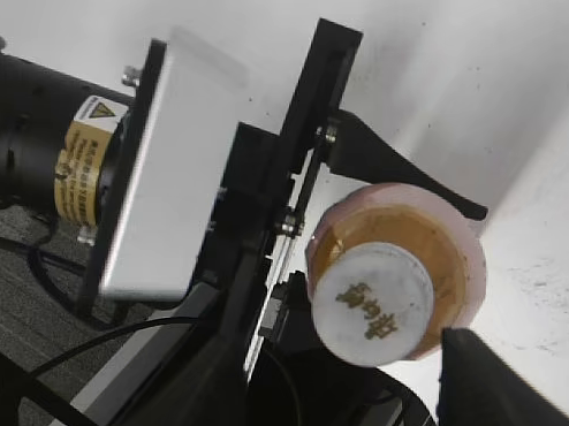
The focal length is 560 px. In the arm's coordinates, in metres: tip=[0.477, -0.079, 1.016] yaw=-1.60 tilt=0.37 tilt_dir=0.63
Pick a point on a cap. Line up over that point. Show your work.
Cap: at (371, 302)
Where the gripper would land: (361, 345)
Gap right in the picture ≈ 0.003 m
Gap up in the picture ≈ 0.011 m
Picture right, in the arm's axes = (cos(yaw), sin(yaw)) = (cos(-1.60), sin(-1.60)) = (-0.029, -1.000)
Picture up, in the arm's axes = (-sin(yaw), cos(yaw)) = (1.000, -0.029)
Move = gap right · picture right + gap up · picture up = 0.003 · (-0.029, -1.000) + 0.011 · (1.000, -0.029) = (0.011, -0.003) m
Target = tip + move = (0.477, -0.079) + (0.011, -0.003) = (0.488, -0.082) m
Length of the move = √(0.011² + (-0.003)²) = 0.011 m
Lined up before moving (within 0.02 m)? 0.011 < 0.02, so yes
